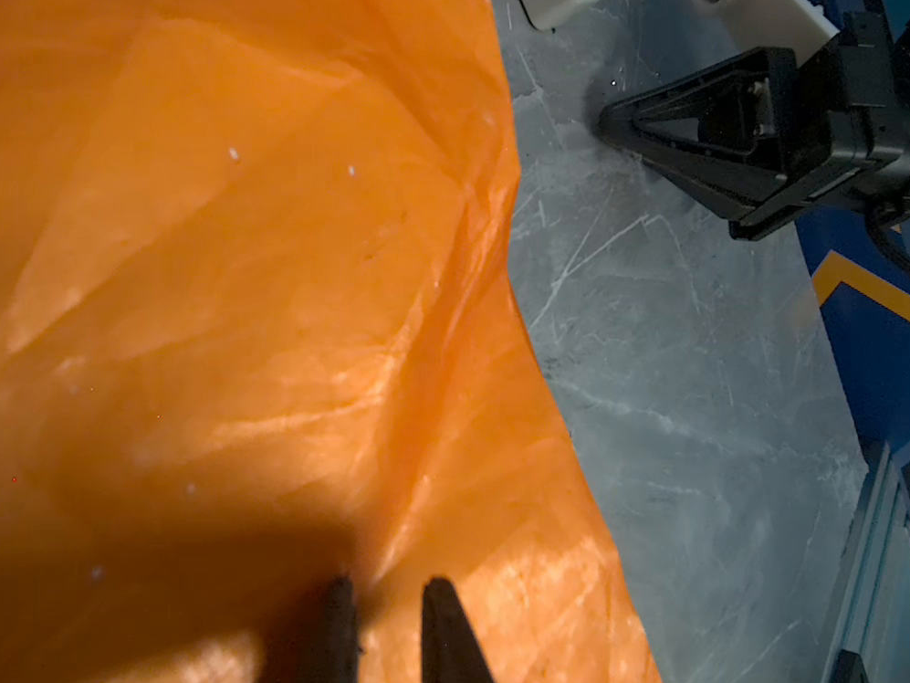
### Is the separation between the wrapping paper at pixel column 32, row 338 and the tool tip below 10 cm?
Yes.

